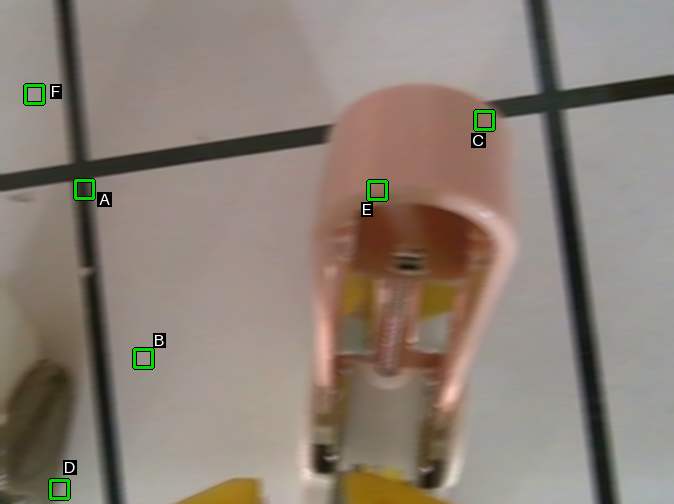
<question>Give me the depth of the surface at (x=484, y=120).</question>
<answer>0.075 metres</answer>
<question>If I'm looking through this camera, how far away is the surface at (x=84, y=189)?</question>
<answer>0.142 metres</answer>
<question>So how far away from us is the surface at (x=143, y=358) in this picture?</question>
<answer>0.138 metres</answer>
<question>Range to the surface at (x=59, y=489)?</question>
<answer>0.137 metres</answer>
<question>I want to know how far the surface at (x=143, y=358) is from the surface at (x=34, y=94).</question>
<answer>0.064 metres</answer>
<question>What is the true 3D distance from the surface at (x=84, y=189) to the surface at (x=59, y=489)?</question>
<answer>0.065 metres</answer>
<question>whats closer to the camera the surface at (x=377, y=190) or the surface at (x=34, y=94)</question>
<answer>the surface at (x=377, y=190)</answer>
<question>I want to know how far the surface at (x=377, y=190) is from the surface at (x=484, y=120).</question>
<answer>0.017 metres</answer>
